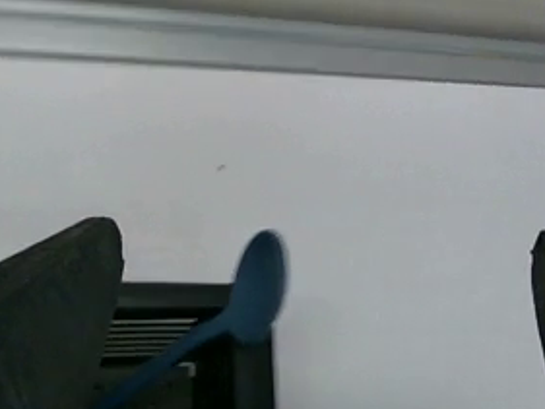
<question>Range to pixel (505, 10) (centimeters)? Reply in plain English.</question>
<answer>54.8cm from the camera.</answer>
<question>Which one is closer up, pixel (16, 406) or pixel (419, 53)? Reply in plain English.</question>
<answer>Pixel (16, 406), it seems.</answer>
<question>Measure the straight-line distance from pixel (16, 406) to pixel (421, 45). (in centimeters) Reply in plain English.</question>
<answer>That's roughly 48.2cm.</answer>
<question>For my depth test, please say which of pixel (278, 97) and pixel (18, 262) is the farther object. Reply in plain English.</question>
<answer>pixel (278, 97)</answer>
